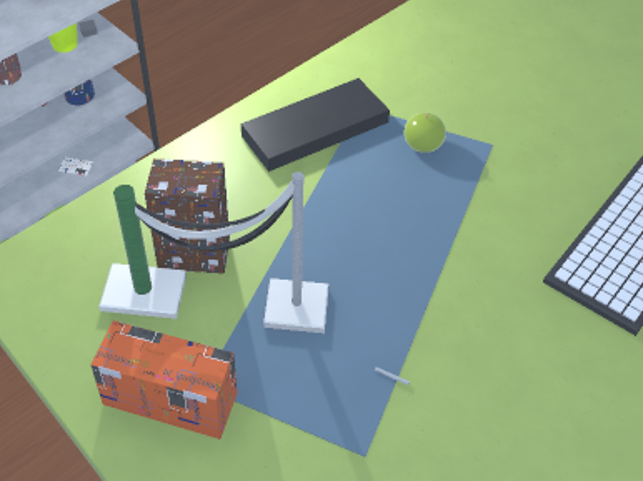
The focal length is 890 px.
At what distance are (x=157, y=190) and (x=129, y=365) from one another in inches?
8.86

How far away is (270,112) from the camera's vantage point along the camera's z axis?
1401 mm

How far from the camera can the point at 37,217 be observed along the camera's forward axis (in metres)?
2.272

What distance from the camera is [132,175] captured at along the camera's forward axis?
1349 millimetres

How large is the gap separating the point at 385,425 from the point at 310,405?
9.2 centimetres

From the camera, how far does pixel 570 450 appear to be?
1098 mm

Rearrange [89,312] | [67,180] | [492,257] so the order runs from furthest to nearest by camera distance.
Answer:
[67,180] > [492,257] > [89,312]

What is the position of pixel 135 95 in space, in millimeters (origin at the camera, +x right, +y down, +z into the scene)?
(-494, -383, 2312)

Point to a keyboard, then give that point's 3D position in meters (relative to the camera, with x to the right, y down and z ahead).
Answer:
(637, 243), at (0.427, 0.002, 1.273)

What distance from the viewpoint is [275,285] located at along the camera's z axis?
47.60 inches

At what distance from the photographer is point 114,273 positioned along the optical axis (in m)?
1.212

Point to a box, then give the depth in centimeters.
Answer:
[314,123], 138.7 centimeters

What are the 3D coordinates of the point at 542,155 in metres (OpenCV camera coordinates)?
(0.335, -0.131, 1.398)

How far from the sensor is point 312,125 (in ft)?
4.542

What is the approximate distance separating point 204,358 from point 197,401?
0.162ft

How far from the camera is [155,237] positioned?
1183mm

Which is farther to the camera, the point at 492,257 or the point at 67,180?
the point at 67,180

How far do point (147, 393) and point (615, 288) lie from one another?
24.54 inches
